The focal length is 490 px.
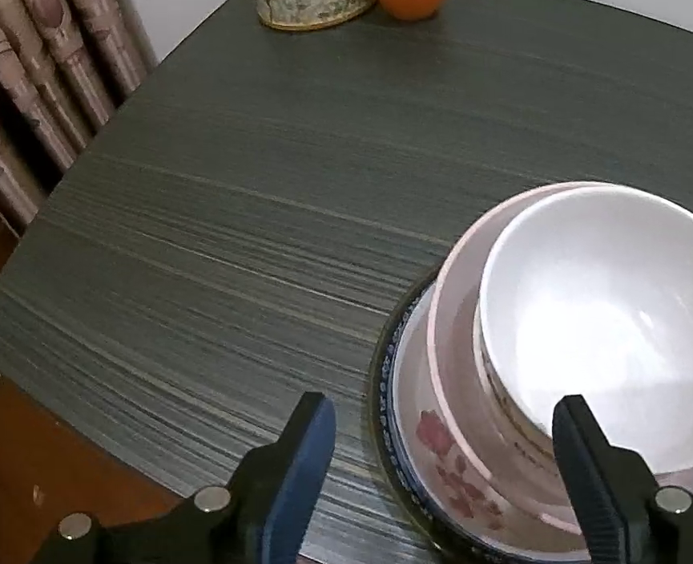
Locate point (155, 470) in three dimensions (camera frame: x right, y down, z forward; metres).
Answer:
(-0.118, 0.110, 0.265)

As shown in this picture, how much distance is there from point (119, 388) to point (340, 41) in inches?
14.18

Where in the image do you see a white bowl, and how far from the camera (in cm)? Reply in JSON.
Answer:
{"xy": [627, 311], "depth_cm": 17.1}

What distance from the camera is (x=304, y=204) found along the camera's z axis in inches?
13.49

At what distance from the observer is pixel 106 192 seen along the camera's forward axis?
386 millimetres

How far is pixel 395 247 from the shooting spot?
0.313m

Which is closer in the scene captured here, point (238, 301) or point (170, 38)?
point (238, 301)

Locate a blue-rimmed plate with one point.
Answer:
[388,407]

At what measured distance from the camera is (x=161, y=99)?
1.437 feet

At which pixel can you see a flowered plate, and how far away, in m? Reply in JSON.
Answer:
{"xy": [443, 464], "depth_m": 0.195}

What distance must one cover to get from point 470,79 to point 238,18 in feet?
0.941

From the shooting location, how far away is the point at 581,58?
15.28 inches

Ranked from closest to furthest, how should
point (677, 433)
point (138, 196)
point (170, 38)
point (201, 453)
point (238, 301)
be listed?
point (677, 433)
point (201, 453)
point (238, 301)
point (138, 196)
point (170, 38)

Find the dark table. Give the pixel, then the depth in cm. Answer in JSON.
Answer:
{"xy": [531, 119], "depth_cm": 35.5}

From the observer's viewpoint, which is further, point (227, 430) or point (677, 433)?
point (227, 430)

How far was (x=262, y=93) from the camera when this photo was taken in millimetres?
415

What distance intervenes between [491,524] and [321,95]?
34.8 cm

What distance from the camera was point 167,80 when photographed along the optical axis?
45.3 cm

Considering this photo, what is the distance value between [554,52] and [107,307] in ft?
1.433

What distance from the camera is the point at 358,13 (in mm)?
454

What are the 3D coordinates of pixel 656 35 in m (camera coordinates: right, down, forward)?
(0.318, -0.266, 0.400)
